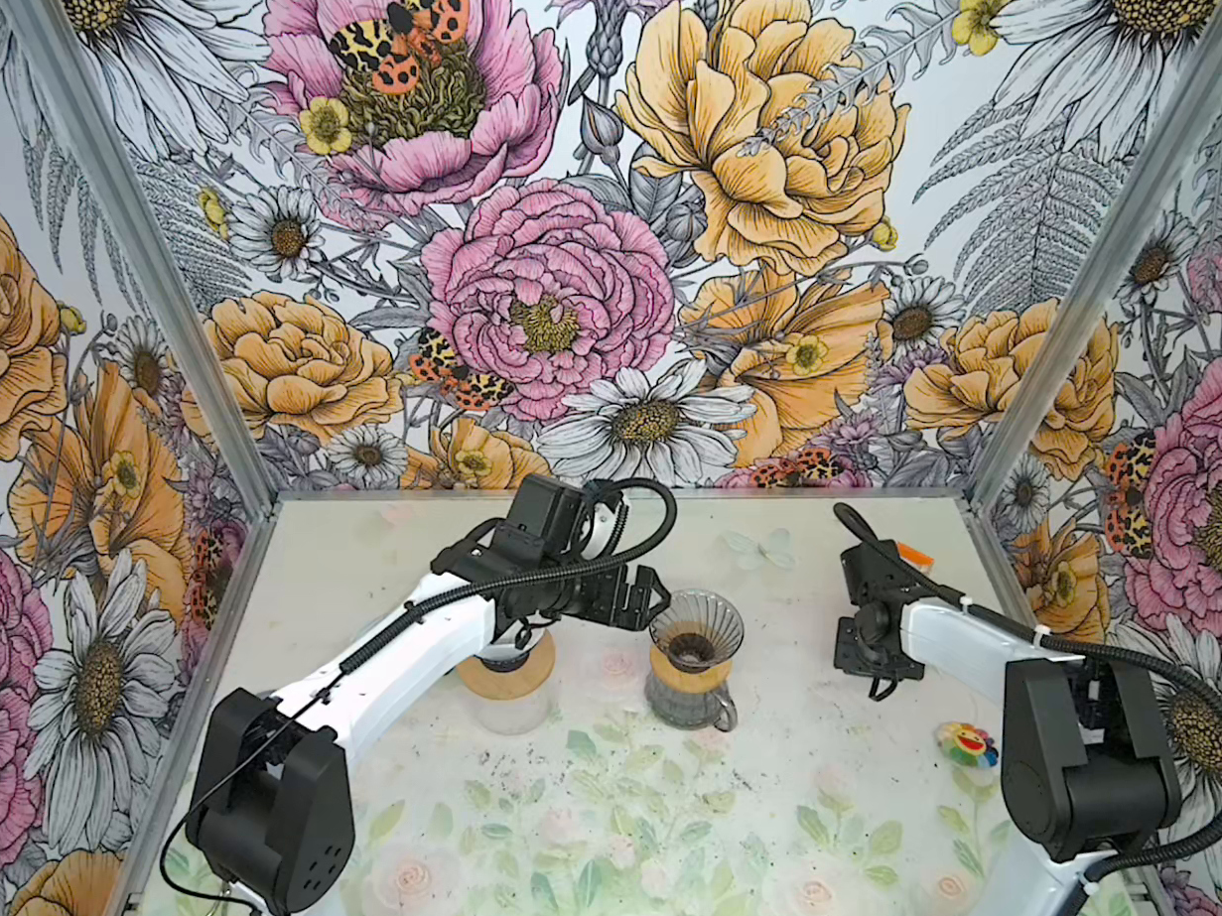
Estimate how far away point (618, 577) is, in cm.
75.3
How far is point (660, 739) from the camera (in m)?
0.962
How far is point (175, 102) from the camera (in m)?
0.829
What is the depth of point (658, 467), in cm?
124.3
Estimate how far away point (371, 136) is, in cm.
86.1
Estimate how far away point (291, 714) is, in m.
0.483
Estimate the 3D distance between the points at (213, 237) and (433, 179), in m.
0.293
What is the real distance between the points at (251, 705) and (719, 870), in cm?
58.3
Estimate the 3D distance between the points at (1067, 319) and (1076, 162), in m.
0.206
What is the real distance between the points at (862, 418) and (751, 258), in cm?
33.6
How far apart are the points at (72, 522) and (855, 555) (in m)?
0.863
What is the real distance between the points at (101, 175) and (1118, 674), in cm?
110.0
